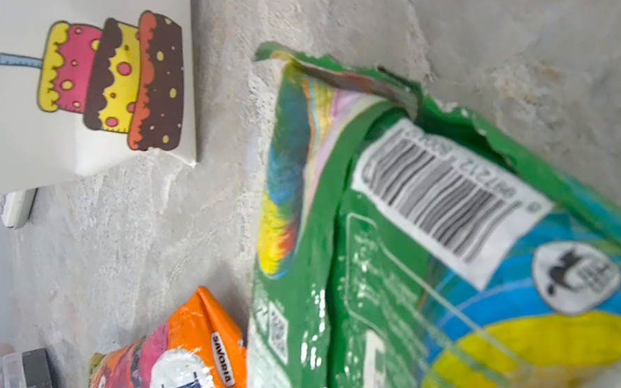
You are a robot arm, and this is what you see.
Give me the direct distance from the spot at pixel [608, 103] to the spot at pixel [601, 179]. Give it in centimeters.

1.6 centimeters.

Which has more distance from the camera: the spot at pixel [608, 103] or the spot at pixel [485, 226]?

The spot at pixel [608, 103].

When you look at this picture and think about how far things are from the camera, which would you say is nearer, the spot at pixel [214, 261] or the spot at pixel [601, 179]?

The spot at pixel [601, 179].

Is the camera more than 8 centimeters away from the spot at pixel [440, 35]? Write 1 for yes and 0 for no.

1

More than 51 centimeters between the camera and the spot at pixel [169, 361]? Write 1 for yes and 0 for no.

0

From the camera, how far is the spot at pixel [231, 58] in centimeters?

20.4 centimeters.

Let me check the distance from the spot at pixel [485, 226] to the spot at pixel [440, 35]. Give it in centimeters.

7.9 centimeters.

Give an estimate of the distance between the spot at pixel [231, 58] and the spot at pixel [169, 361]. Give it in centimeters.

12.8 centimeters.

